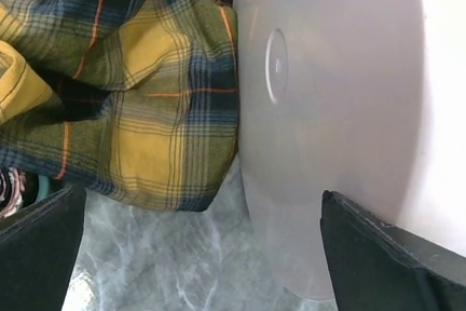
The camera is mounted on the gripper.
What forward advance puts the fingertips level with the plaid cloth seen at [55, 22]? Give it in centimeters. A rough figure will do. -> 11
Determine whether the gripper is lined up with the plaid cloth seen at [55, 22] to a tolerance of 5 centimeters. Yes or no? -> no
